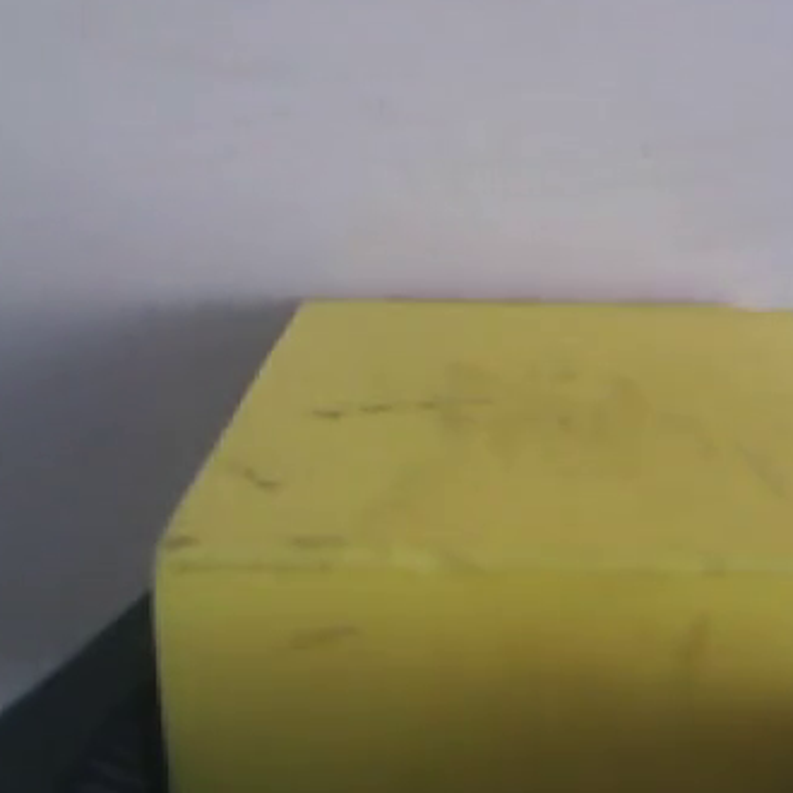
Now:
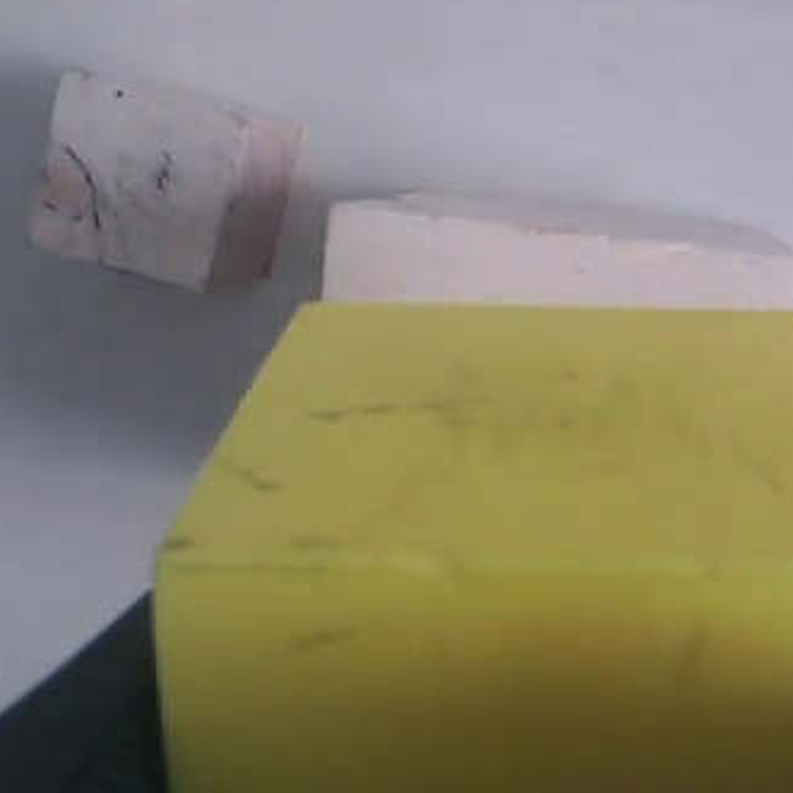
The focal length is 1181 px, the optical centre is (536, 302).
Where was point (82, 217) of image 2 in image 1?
out of view
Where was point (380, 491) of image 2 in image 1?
moved
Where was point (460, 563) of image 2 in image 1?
moved
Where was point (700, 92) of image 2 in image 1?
out of view
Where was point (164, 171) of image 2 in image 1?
out of view
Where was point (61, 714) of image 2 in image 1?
on the gripper
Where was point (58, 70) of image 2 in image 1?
out of view
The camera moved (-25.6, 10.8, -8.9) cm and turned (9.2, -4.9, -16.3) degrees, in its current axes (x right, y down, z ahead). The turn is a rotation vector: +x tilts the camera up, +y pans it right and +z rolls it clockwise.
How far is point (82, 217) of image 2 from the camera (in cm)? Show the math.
In image 1: out of view, so can't triangulate
Estimated depth ≈ 25.2 cm
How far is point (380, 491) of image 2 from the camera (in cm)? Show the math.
In image 1: it moved, so can't triangulate
Estimated depth ≈ 8.9 cm
